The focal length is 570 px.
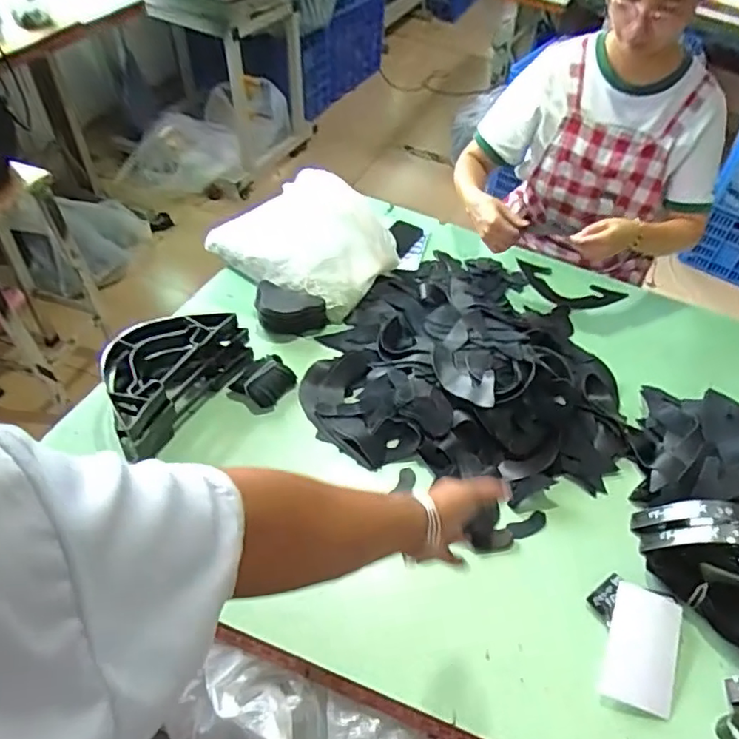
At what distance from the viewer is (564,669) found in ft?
2.269

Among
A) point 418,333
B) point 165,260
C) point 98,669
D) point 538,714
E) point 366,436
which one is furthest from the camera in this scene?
point 165,260

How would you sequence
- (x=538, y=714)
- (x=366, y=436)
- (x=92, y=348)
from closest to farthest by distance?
(x=538, y=714) < (x=366, y=436) < (x=92, y=348)

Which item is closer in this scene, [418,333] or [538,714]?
[538,714]

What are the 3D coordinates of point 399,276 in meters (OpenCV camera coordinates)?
(0.070, -0.183, 1.224)

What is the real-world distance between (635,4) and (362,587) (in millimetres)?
1034

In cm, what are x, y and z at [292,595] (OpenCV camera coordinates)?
(-10.2, 30.9, 75.4)

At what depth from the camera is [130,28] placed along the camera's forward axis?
206.5 centimetres

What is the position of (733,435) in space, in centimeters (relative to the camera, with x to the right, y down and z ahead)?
(58.8, 10.7, 85.3)

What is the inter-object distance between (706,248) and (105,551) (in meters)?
2.794

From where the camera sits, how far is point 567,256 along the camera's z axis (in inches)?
52.41

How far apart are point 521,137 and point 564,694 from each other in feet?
3.482

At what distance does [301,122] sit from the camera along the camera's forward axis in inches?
104.32

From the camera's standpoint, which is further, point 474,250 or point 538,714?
point 474,250

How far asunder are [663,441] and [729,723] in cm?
44.0

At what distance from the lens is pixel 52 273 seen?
2.000 m

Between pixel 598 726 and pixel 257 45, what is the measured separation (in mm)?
2255

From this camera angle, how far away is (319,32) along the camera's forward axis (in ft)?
8.057

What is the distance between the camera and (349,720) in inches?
26.63

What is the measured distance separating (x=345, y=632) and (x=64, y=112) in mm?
2094

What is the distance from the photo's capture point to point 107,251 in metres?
2.019

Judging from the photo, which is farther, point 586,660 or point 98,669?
point 586,660

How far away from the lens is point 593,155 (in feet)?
3.911
